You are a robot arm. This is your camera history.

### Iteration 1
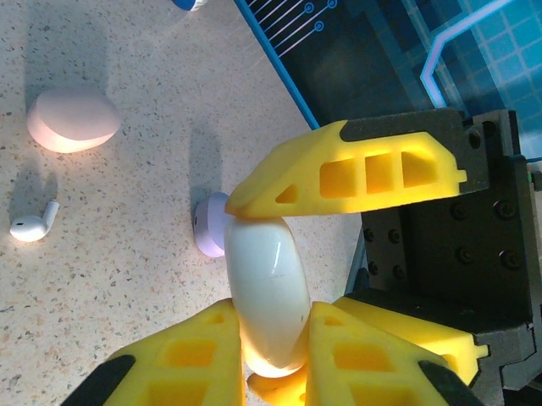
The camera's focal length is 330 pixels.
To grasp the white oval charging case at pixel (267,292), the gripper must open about 1.9 cm.

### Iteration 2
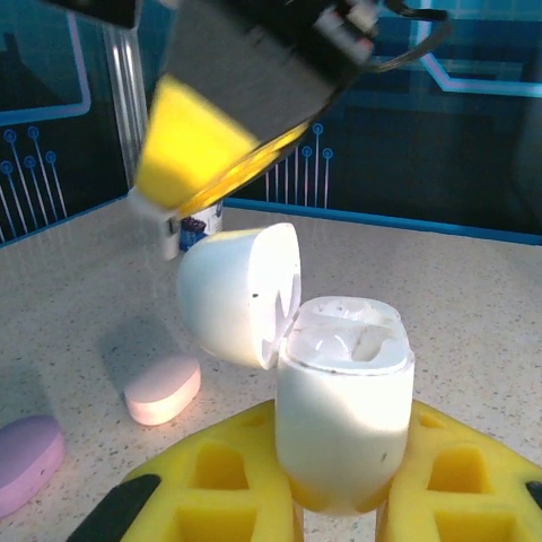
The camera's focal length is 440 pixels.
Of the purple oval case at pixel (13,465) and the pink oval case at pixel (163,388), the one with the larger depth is the pink oval case.
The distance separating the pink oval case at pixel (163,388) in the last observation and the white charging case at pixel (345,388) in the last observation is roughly 28.2 cm.
